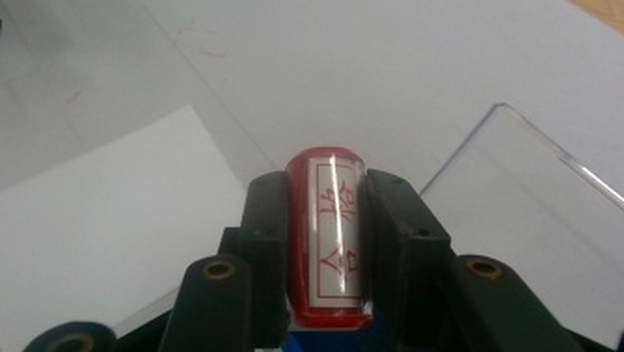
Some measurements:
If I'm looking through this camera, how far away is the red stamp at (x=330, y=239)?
89 millimeters
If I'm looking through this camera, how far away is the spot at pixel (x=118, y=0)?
324 millimeters
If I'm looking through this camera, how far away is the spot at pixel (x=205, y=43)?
304 millimeters
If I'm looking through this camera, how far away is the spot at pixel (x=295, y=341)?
182 millimeters
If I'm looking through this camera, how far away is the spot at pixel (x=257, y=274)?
75 millimeters
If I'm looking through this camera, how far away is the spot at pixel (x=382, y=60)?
305 millimeters
